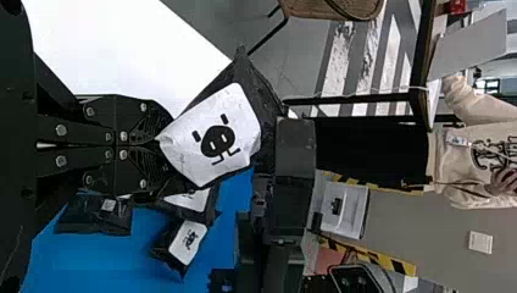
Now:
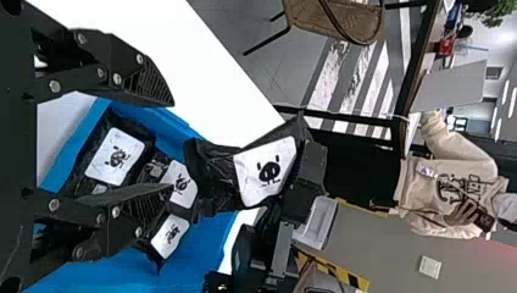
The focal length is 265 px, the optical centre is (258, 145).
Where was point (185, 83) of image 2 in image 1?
[180, 89]
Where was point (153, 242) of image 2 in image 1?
[170, 249]
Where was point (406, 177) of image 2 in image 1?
[437, 150]
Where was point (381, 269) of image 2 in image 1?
[425, 250]
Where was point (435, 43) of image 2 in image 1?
[445, 3]
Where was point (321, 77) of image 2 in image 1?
[330, 64]
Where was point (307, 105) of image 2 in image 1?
[321, 94]
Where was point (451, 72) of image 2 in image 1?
[465, 30]
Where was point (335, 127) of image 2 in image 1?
[355, 111]
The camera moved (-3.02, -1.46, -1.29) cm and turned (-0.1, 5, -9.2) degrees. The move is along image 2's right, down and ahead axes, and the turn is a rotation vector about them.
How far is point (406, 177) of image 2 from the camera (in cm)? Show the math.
In image 1: (437, 150)
Lens distortion: small
With the camera's turn undone = (437, 150) rotated by (0.1, -5, 9.2) degrees = (402, 175)
Parallax in x = 402 - 406 = -4 px, too small to triangulate
Estimated depth: about 134.2 cm
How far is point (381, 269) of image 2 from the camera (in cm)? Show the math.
In image 1: (425, 250)
Lens distortion: small
With the camera's turn undone = (425, 250) rotated by (0.1, -5, 9.2) degrees = (377, 267)
Parallax in x = 377 - 381 = -4 px, too small to triangulate
Estimated depth: about 201.4 cm
